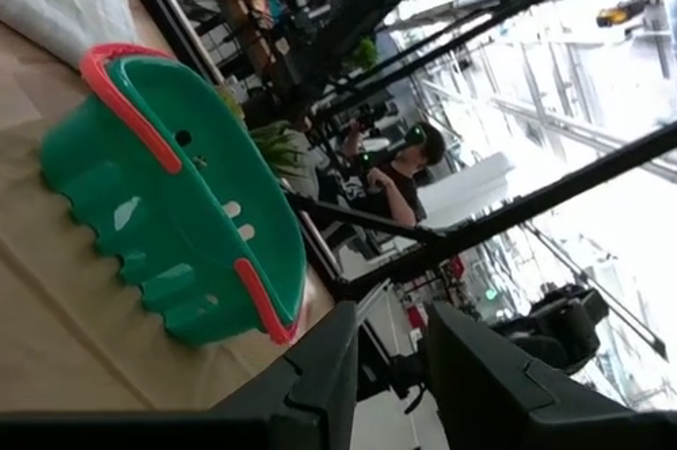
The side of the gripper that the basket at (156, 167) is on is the left.
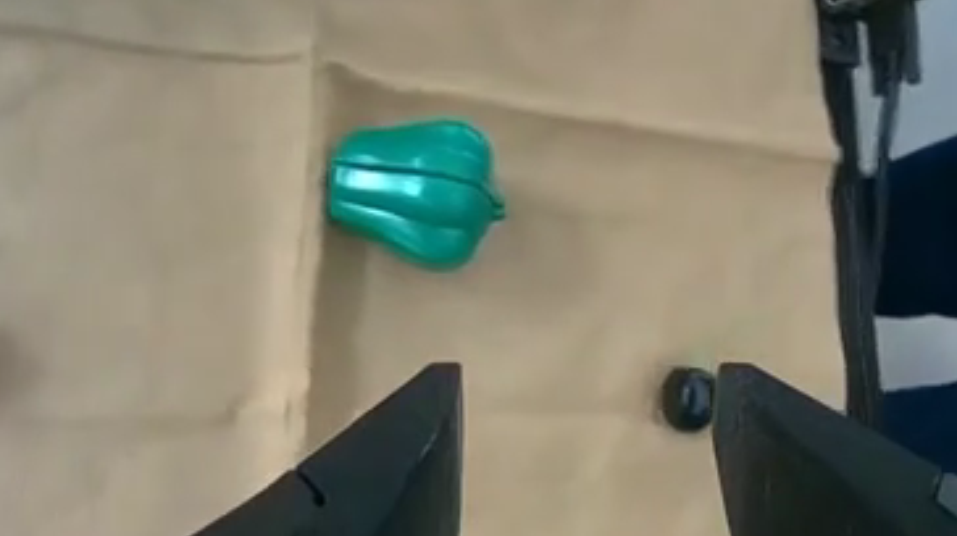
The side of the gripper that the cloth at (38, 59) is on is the left.
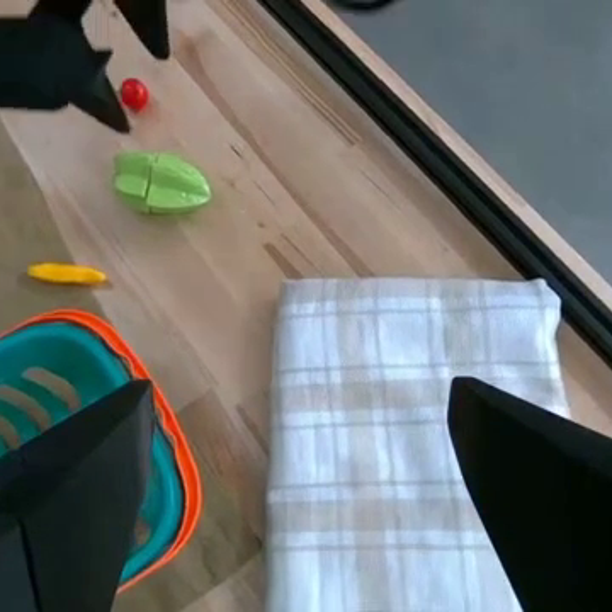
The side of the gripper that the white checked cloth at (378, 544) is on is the right.
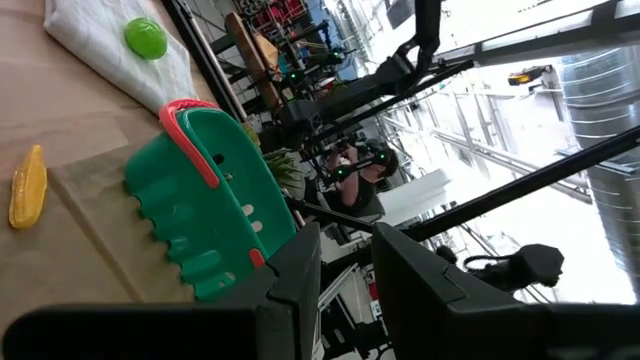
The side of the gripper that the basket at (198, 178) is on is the left.
